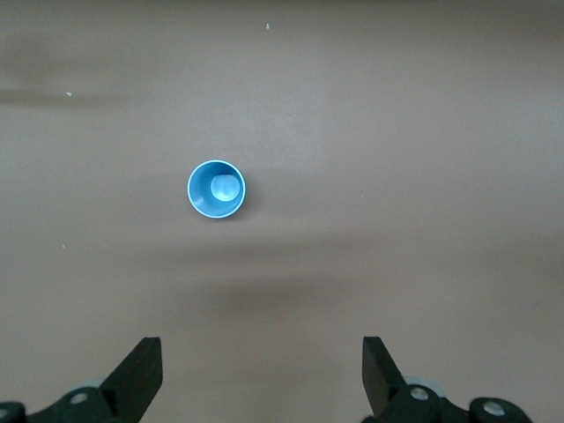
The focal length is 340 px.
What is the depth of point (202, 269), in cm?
58.4
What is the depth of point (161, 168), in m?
0.556
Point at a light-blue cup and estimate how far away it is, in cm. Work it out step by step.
Pixel: (216, 182)
Endpoints: (216, 159), (216, 218)
Size in the image = 218 - 159 = 59 px
Physical size ≈ 8.8 cm
Distance from the camera = focal length * physical size / size in the image = 340 * 8.8 / 59 = 50.7 cm
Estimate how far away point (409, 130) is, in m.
0.570
